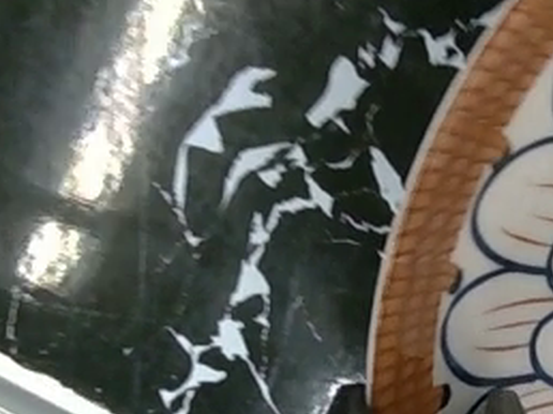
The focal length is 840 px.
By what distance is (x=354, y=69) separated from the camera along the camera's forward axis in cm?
16.9

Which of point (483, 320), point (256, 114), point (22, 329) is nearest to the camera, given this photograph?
point (483, 320)

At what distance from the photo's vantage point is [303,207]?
17.6 centimetres

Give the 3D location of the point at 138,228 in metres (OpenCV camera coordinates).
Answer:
(-0.028, 0.005, 0.185)

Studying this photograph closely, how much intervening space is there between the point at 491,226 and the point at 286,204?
1.86 inches

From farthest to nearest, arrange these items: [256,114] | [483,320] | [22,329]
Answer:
[22,329] > [256,114] > [483,320]

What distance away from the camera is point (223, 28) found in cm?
17.3

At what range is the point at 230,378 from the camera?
7.39 inches

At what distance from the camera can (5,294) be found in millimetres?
195

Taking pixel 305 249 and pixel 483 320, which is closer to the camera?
pixel 483 320

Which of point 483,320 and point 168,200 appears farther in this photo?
point 168,200

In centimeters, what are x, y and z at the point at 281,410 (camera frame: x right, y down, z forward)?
(0.1, 4.5, 18.7)

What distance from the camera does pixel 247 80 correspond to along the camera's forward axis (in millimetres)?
174

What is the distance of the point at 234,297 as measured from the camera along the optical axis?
0.184 metres

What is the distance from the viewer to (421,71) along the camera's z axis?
0.166 metres

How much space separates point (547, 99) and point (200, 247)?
0.079 m

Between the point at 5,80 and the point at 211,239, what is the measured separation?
51 millimetres

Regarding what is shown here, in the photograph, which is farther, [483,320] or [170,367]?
[170,367]

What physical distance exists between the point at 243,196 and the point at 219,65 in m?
0.026

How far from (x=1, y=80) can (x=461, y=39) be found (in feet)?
0.304

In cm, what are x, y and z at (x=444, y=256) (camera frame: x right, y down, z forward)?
(3.0, 0.9, 14.8)

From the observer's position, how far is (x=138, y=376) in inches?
7.57
